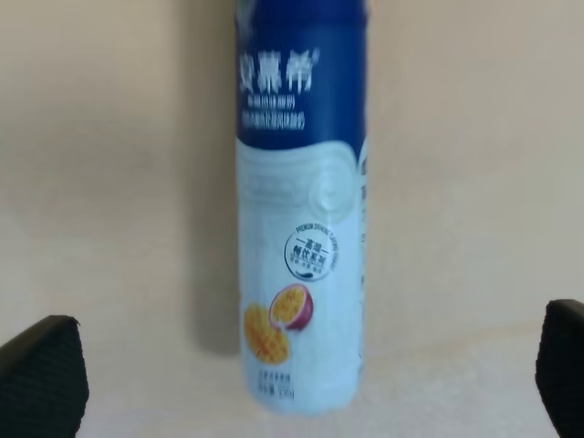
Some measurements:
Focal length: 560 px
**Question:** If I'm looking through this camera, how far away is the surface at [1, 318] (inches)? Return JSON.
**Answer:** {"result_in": 9.2}

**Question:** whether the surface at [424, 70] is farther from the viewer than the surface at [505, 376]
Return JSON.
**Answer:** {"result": false}

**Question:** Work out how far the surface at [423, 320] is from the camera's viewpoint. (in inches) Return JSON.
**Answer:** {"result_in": 9.9}

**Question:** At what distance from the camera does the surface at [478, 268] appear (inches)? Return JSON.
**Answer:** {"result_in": 9.8}

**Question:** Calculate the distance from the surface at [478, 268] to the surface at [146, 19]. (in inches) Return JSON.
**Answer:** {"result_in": 6.7}

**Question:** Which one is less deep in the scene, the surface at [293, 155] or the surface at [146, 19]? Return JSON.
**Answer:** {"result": "surface at [293, 155]"}

